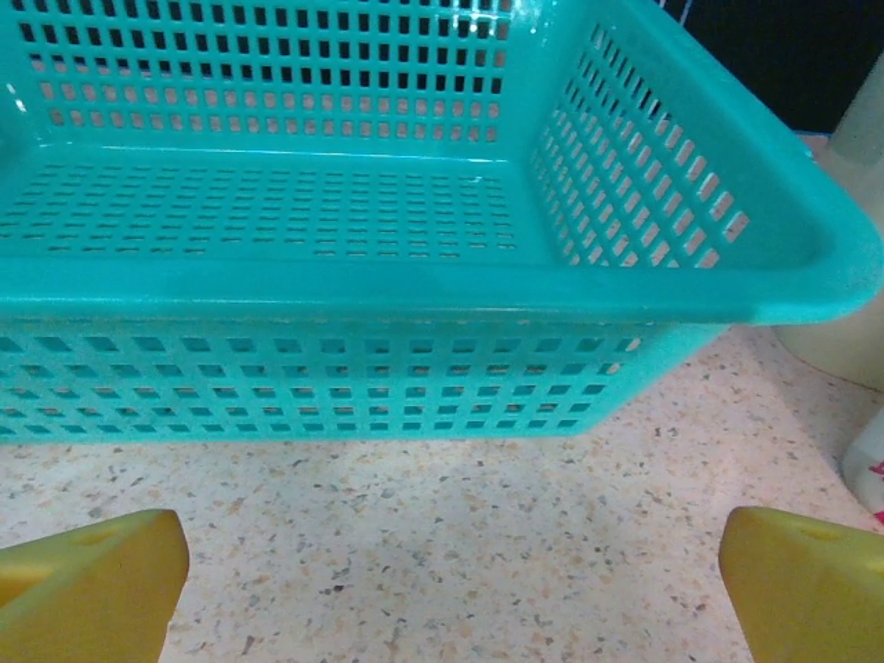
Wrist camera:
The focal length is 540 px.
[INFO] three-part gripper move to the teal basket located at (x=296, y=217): Left by 8 centimeters / up by 0 centimeters / forward by 21 centimeters
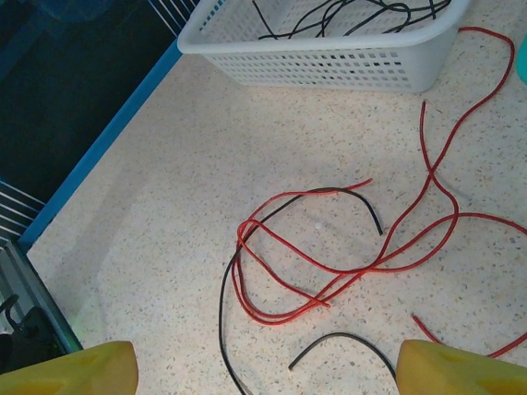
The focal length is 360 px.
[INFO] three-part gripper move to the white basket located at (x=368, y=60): Right by 10 centimeters / up by 6 centimeters / forward by 31 centimeters
